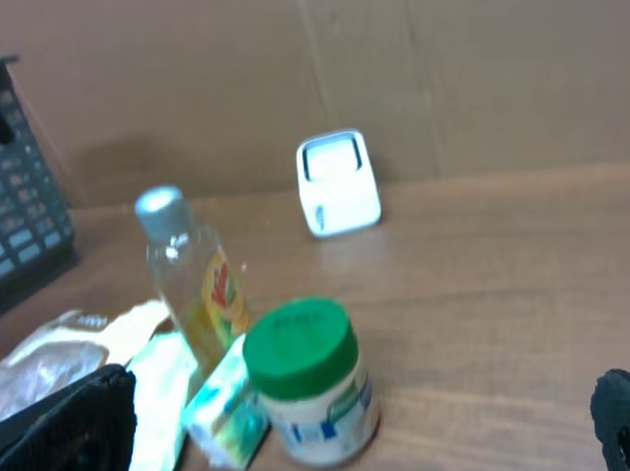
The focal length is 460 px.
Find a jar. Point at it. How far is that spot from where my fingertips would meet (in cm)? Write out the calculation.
Where the fingertips would meet: pixel (377, 390), depth: about 9.5 cm
Jar: pixel (308, 375), depth: about 24.5 cm
Forward = object depth - fingertip depth = 24.5 - 9.5 = 15.0 cm
Right of the fingertips: about -3.7 cm
Down from the fingertips: about 4.7 cm
Distance = sqrt(forward^2 + right^2 + down^2) = sqrt(15.0^2 + (-3.7)^2 + 4.7^2) = 16.1 cm
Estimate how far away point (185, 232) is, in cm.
30.3
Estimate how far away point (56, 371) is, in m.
0.385
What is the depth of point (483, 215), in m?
0.518
